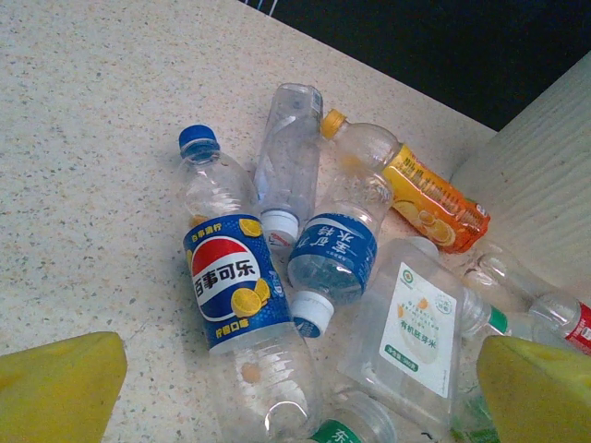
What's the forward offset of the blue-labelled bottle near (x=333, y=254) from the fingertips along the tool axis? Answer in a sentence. To be level with the blue-labelled bottle near (x=333, y=254), the gripper must still advance 15.1 cm.
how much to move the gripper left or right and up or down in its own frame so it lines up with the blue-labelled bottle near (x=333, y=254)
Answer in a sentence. To center the blue-labelled bottle near (x=333, y=254) on the tool axis, the gripper moves 2.3 cm to the right and 6.5 cm down.
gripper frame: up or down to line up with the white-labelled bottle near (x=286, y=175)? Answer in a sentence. In the gripper frame, pointing straight at the white-labelled bottle near (x=286, y=175) requires the gripper to move down.
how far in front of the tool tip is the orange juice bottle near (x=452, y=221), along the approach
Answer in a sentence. The forward distance from the fingertips along the tool axis to the orange juice bottle near (x=452, y=221) is 26.0 cm.
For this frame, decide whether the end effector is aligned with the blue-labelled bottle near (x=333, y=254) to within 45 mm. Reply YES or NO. NO
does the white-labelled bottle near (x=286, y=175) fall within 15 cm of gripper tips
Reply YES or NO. NO
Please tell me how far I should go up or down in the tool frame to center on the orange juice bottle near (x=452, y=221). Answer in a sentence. The up/down move of the end effector in its own frame that lines it up with the orange juice bottle near (x=452, y=221) is 9.3 cm down.
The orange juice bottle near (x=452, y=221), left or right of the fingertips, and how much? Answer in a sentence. Compared with the fingertips, the orange juice bottle near (x=452, y=221) sits off to the side by 15.4 cm to the right.
